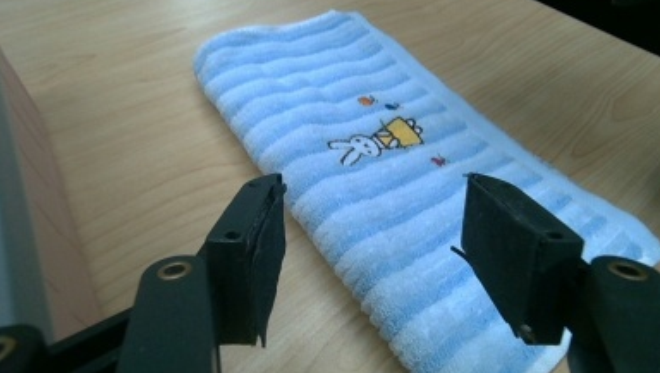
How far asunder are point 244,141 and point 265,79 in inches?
1.91

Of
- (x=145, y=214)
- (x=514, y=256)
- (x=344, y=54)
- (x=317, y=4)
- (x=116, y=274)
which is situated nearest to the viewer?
(x=514, y=256)

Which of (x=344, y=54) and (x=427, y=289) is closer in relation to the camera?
(x=427, y=289)

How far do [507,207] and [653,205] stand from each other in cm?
19.9

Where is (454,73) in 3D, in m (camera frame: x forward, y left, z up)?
(0.284, -0.096, 0.088)

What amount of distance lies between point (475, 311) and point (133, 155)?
0.654ft

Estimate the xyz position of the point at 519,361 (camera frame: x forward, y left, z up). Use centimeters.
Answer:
(14.3, -7.4, -6.8)

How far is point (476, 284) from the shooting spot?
0.160 metres

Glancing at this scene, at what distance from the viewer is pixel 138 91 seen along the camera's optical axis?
25.4 cm

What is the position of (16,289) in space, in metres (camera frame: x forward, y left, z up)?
(0.080, 0.067, -0.022)

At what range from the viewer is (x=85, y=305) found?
14.0cm

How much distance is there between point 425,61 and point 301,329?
8.86 inches

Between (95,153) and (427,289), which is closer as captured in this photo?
(427,289)

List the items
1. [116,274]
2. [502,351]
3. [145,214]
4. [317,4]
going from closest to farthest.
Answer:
[502,351]
[116,274]
[145,214]
[317,4]

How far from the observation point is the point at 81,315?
0.378 feet

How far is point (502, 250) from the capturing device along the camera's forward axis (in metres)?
0.082

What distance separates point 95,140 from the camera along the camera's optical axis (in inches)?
8.86

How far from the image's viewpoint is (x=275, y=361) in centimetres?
15.3

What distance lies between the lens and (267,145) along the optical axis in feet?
0.654

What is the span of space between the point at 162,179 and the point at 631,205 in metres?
0.268

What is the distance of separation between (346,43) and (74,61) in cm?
20.0

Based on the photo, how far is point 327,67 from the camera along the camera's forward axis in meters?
0.253

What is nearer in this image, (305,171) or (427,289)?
(427,289)
